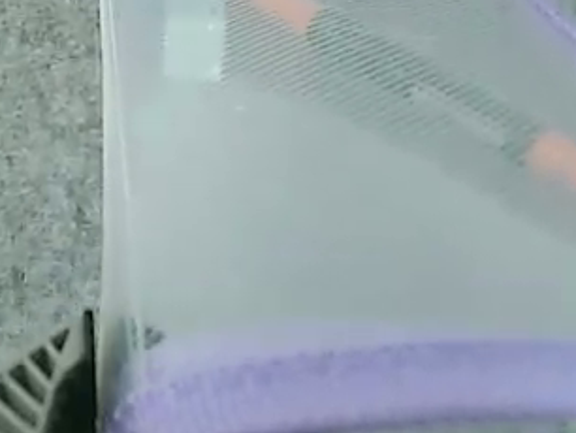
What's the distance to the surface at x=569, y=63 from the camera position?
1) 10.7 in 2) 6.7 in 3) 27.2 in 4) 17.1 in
1
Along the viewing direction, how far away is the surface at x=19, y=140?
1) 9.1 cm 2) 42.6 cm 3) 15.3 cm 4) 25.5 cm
4
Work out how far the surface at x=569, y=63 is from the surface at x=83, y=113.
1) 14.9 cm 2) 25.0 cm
1
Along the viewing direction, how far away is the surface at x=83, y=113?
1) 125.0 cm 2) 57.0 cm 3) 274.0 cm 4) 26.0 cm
4
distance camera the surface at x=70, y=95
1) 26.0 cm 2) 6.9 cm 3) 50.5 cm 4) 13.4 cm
1
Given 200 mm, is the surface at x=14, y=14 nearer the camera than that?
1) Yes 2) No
2
